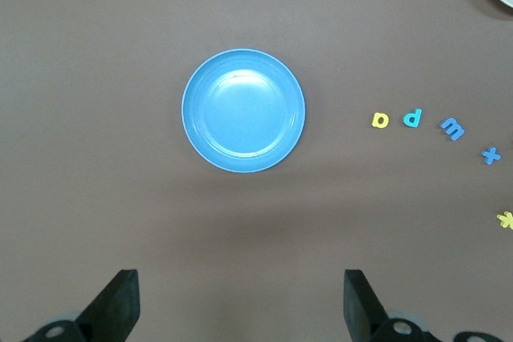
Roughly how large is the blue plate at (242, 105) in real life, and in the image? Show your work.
Real size ≈ 19.5 cm
Edge pixels: (181, 110), (304, 110)
Apparent size = 304 − 181 = 123 px
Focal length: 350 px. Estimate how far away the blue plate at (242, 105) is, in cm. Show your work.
Distance = focal length × real size ÷ apparent size = 350 × 19.5 ÷ 123 = 55.5 cm
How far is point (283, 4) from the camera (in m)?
0.554
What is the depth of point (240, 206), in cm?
60.4
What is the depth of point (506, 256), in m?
0.612
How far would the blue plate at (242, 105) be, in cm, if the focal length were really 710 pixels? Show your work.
Distance = focal length × real size ÷ apparent size = 710 × 19.5 ÷ 123 = 112.6 cm
